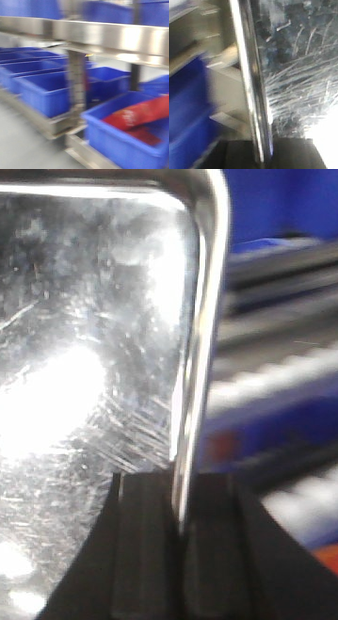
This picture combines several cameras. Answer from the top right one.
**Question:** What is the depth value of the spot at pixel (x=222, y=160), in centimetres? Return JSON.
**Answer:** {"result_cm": 9.8}

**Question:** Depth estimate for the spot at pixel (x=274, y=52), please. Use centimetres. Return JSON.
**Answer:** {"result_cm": 15.1}

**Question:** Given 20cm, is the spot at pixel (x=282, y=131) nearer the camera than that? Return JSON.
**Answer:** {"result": true}

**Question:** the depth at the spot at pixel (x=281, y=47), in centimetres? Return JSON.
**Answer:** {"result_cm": 15.1}

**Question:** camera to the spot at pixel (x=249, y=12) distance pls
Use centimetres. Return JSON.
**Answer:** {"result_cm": 14.3}

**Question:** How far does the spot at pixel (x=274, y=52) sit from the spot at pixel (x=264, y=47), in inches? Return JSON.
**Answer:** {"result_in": 0.2}

